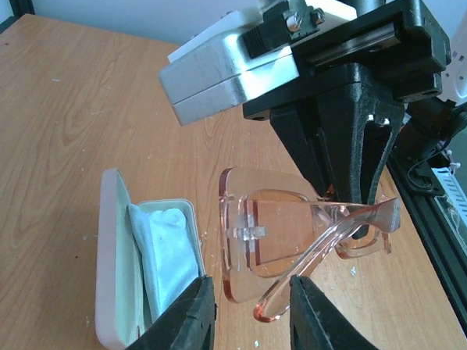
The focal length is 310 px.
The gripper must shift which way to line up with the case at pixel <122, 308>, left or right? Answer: left
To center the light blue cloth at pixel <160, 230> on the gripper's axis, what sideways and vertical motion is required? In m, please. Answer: left by 0.103 / down by 0.122
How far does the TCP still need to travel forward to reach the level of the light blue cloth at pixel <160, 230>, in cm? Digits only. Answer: 22.1
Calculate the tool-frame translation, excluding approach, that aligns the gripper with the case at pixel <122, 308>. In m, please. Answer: left by 0.098 / down by 0.112
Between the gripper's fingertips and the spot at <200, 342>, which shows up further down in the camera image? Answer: the spot at <200, 342>
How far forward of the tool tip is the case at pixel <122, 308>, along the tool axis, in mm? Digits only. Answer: 98
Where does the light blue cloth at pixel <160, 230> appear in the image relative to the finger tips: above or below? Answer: above
